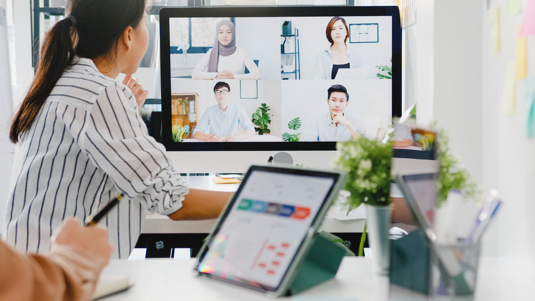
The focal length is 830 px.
Question: Give me the longest visible dimension of the desktop monitor.
Answer: 0.57 m

